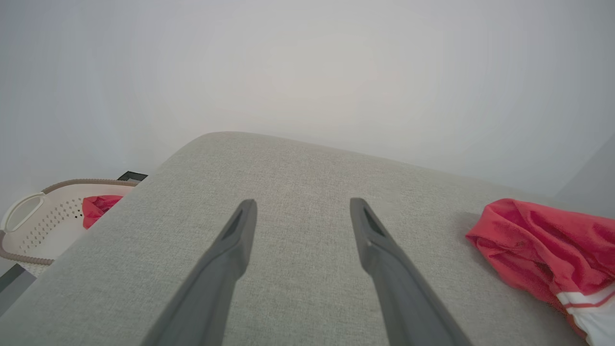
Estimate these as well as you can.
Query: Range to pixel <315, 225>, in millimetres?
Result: The camera is 271 mm from pixel <315, 225>.
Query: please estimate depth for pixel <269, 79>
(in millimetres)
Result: Estimated at 570 mm.
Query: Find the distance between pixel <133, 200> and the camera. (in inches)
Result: 11.5 in.
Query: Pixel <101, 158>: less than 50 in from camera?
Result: Yep.
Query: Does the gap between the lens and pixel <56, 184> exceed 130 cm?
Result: Nope.
